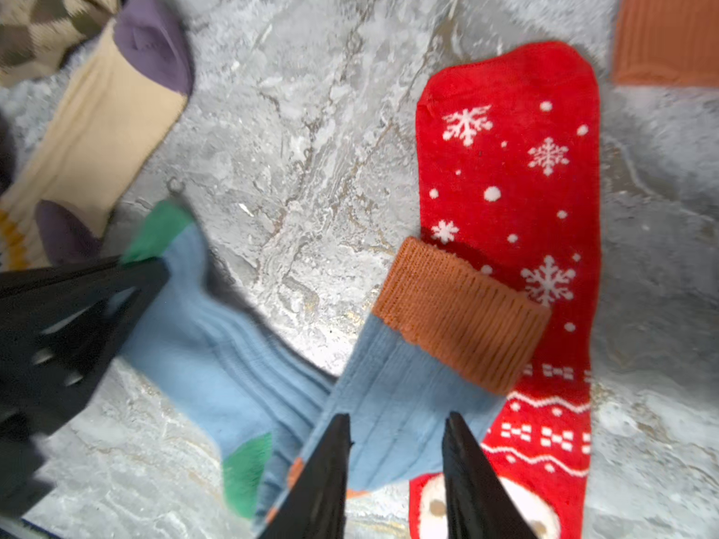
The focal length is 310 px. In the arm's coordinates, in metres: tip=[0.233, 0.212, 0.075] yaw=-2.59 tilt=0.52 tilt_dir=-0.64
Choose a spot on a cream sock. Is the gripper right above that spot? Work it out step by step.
Cream sock: at (97, 127)
Spot straight below the gripper: (424, 379)
Offset right in the picture ≈ -0.221 m
Offset up in the picture ≈ 0.131 m
Picture right, in the arm's axes = (cos(yaw), sin(yaw)) = (cos(-2.59), sin(-2.59)) = (-0.852, -0.524)
Picture up, in the arm's axes = (-sin(yaw), cos(yaw)) = (0.524, -0.852)
Move = offset right × picture right + offset up × picture up = -0.221 × (-0.852, -0.524) + 0.131 × (0.524, -0.852) = (0.257, 0.004) m
New position = tip + move = (0.233, 0.212) + (0.257, 0.004) = (0.490, 0.216) m
Length of the move = √(0.257² + 0.004²) = 0.257 m
Lined up (within 0.02 m)? 0.257 ≥ 0.02, so no
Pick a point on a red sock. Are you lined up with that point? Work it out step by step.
Red sock: at (507, 199)
Spot straight below the gripper: (424, 379)
Offset right in the picture ≈ 0.037 m
Offset up in the picture ≈ 0.078 m
Picture right, in the arm's axes = (cos(yaw), sin(yaw)) = (cos(-2.59), sin(-2.59)) = (-0.852, -0.524)
Picture up, in the arm's axes = (-sin(yaw), cos(yaw)) = (0.524, -0.852)
Move = offset right × picture right + offset up × picture up = 0.037 × (-0.852, -0.524) + 0.078 × (0.524, -0.852) = (0.009, -0.086) m
New position = tip + move = (0.233, 0.212) + (0.009, -0.086) = (0.242, 0.126) m
Length of the move = √(0.009² + (-0.086)²) = 0.086 m
Lined up (within 0.02 m)? 0.086 ≥ 0.02, so no
